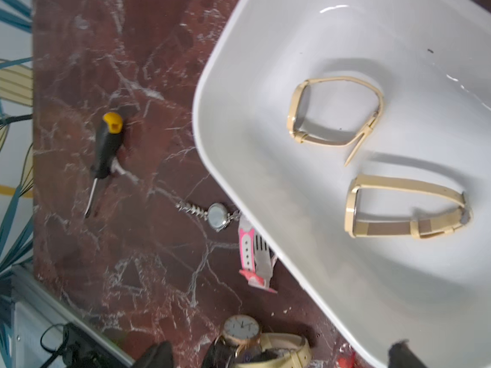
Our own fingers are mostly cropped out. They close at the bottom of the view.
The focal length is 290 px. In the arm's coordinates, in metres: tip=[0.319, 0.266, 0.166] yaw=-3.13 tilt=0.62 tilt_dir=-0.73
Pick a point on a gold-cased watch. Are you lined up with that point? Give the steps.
Gold-cased watch: pixel (300, 136)
Spot straight below the gripper: (365, 252)
Gap right in the image ≈ -0.048 m
Gap up in the image ≈ 0.085 m
Image right, in the arm's axes = (cos(yaw), sin(yaw)) = (cos(-3.13), sin(-3.13)) = (-1.000, -0.012)
Image up, in the arm's axes = (-sin(yaw), cos(yaw)) = (0.012, -1.000)
Move = gap right × image right + gap up × image up = -0.048 × (-1.000, -0.012) + 0.085 × (0.012, -1.000) = (0.049, -0.084) m
New position = tip + move = (0.319, 0.266) + (0.049, -0.084) = (0.368, 0.182) m
Length of the move = √(0.049² + (-0.084)²) = 0.097 m
Lined up (within 0.02 m)? 0.097 ≥ 0.02, so no
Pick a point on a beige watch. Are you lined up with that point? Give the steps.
Beige watch: pixel (423, 228)
Spot straight below the gripper: (365, 252)
Gap right in the image ≈ 0.040 m
Gap up in the image ≈ 0.023 m
Image right, in the arm's axes = (cos(yaw), sin(yaw)) = (cos(-3.13), sin(-3.13)) = (-1.000, -0.012)
Image up, in the arm's axes = (-sin(yaw), cos(yaw)) = (0.012, -1.000)
Move = gap right × image right + gap up × image up = 0.040 × (-1.000, -0.012) + 0.023 × (0.012, -1.000) = (-0.040, -0.023) m
New position = tip + move = (0.319, 0.266) + (-0.040, -0.023) = (0.279, 0.243) m
Length of the move = √((-0.040)² + (-0.023)²) = 0.046 m
Lined up (within 0.02 m)? 0.046 ≥ 0.02, so no
